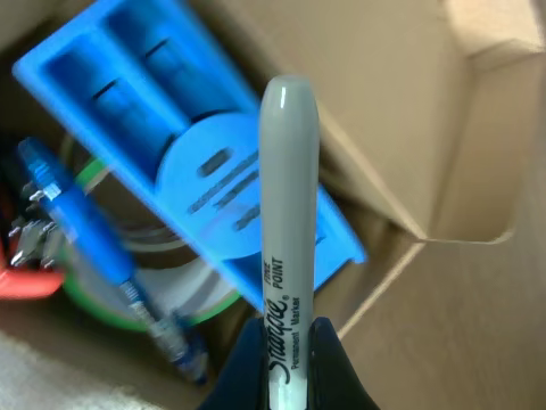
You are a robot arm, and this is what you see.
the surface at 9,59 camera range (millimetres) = 180
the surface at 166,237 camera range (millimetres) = 221
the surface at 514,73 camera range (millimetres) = 213
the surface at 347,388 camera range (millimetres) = 59
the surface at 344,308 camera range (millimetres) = 184
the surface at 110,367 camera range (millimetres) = 154
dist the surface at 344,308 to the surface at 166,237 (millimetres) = 110
